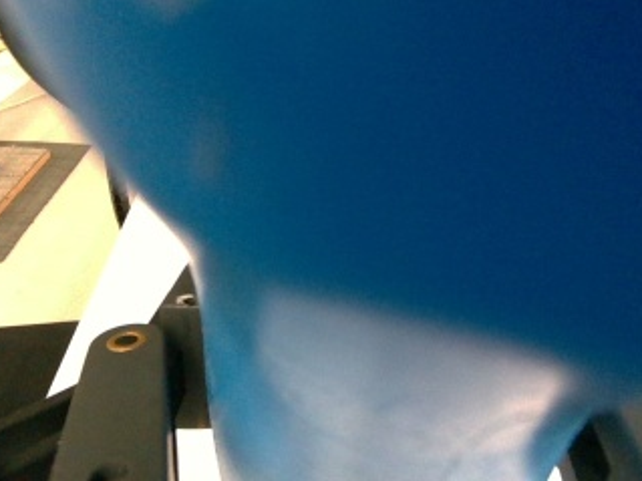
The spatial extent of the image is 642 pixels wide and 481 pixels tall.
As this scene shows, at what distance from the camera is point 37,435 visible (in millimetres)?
64

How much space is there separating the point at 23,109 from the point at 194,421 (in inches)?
85.98

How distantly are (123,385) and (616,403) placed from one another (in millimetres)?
70

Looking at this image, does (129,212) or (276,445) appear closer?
(276,445)

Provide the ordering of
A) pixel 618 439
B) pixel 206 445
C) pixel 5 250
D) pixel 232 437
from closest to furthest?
pixel 618 439, pixel 232 437, pixel 206 445, pixel 5 250

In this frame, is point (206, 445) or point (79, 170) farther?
point (79, 170)

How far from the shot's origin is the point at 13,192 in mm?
1344

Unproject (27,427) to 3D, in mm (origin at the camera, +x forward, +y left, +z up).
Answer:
(64, 44, -28)

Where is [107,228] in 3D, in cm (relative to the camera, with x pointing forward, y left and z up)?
(126.1, 62.9, 3.5)

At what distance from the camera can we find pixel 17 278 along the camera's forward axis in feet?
3.60

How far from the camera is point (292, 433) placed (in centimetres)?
7.2

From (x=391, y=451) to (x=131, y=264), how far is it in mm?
218

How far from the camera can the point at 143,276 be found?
244mm

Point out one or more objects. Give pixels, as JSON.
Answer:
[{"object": "blue wall", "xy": [441, 200]}]

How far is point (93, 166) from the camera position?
4.909 ft

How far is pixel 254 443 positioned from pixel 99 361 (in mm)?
31

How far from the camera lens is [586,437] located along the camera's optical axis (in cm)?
6.6

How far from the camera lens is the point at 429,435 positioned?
6.8 cm
